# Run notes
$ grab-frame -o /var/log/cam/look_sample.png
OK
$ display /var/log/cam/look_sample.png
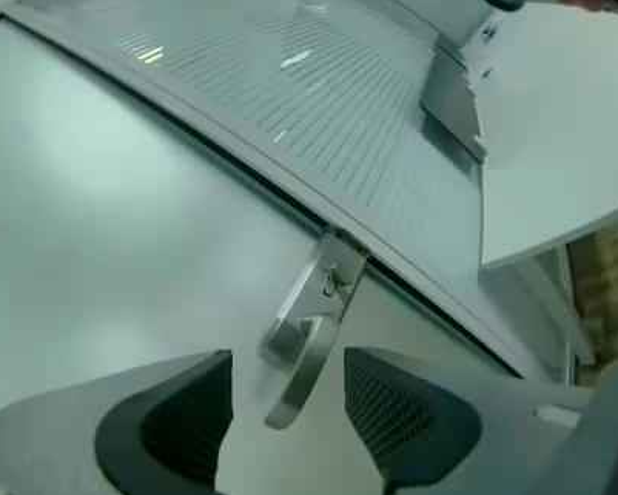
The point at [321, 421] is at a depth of 0.232 meters.
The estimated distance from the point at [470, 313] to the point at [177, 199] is 0.466 meters.
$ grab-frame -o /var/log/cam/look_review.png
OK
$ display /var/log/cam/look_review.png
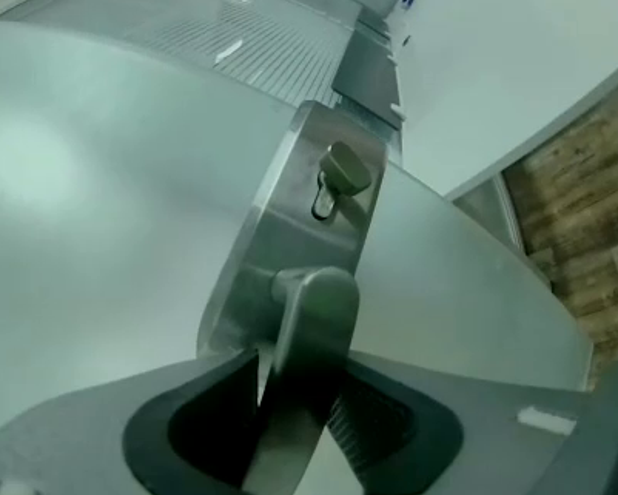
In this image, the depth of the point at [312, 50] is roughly 0.661 meters.
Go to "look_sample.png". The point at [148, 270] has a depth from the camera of 0.212 meters.
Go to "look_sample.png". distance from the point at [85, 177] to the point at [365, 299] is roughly 0.401 meters
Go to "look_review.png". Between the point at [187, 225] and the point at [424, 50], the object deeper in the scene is the point at [424, 50].
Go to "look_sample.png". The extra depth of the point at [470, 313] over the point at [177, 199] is 0.093 meters.
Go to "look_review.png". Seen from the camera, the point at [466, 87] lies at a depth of 0.391 meters.
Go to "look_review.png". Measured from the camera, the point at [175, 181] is 0.311 meters away.
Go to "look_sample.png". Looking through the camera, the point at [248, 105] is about 0.333 meters away.
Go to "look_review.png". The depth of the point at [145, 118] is 0.315 meters.
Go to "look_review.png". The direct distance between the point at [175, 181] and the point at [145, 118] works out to 0.150 meters.
